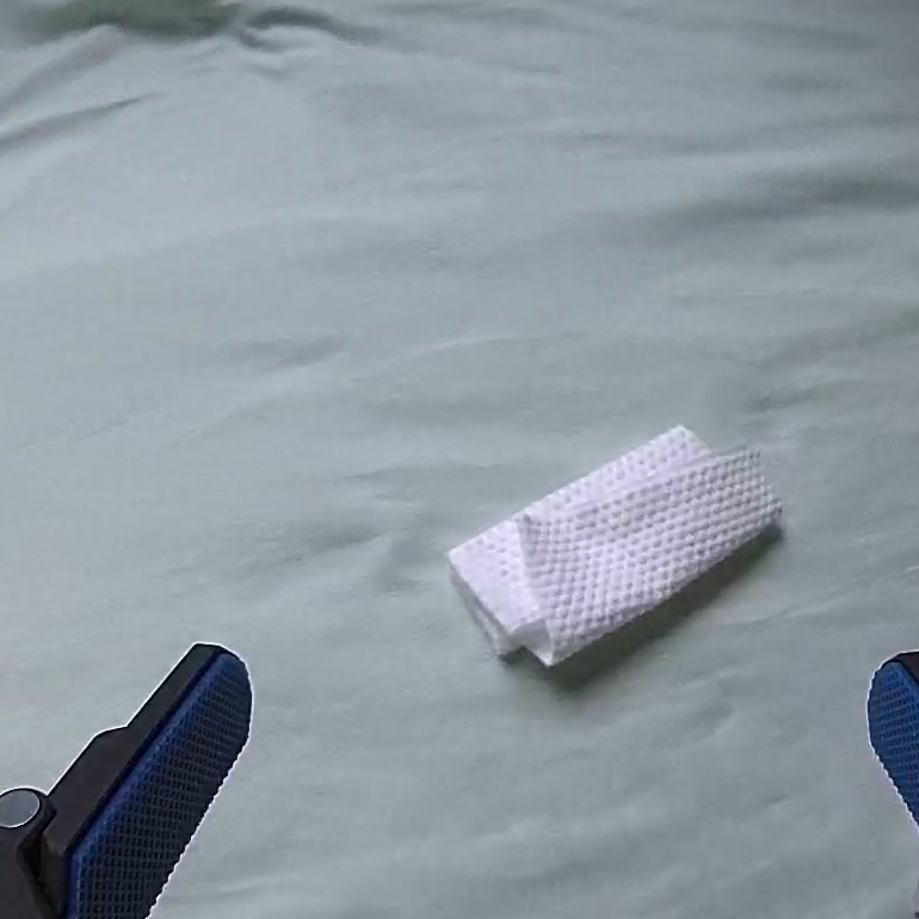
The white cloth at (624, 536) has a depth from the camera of 25.6 cm.
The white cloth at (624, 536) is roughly 5.3 cm across.
